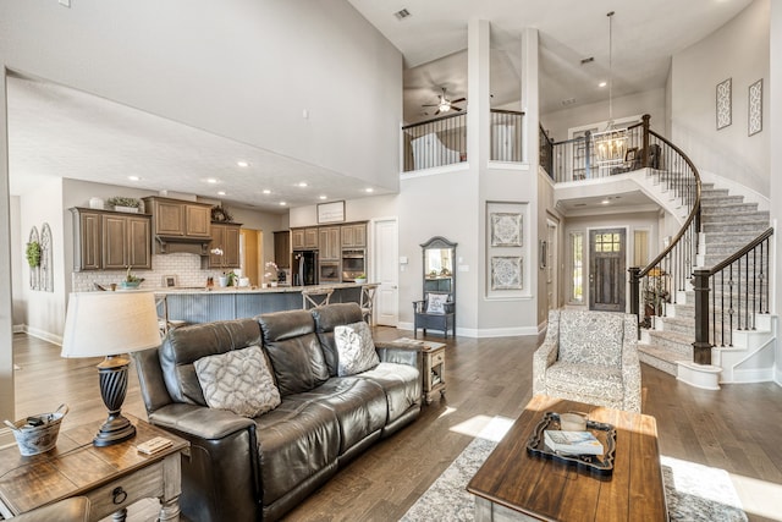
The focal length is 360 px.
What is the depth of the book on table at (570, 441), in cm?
169.3
